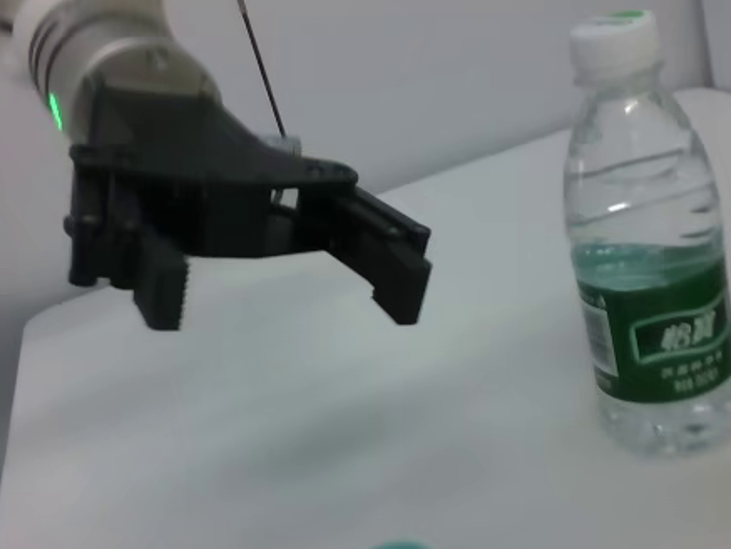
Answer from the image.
Prompt: narrower than 100 millimetres, the bottle at column 653, row 250?
[A] Yes
[B] No
Response: [A]

Prompt: Is the bottle at column 653, row 250 nearer the camera than the table at column 400, row 457, or is it the reverse?
[A] the table
[B] the bottle
Response: [B]

Prompt: Along its longest axis, how long is the bottle at column 653, row 250?
[A] 81 millimetres
[B] 37 millimetres
[C] 175 millimetres
Response: [C]

Prompt: How far is it from the table at column 400, row 457 over to the bottle at column 653, row 250?
[A] 161 millimetres
[B] 109 millimetres
Response: [A]

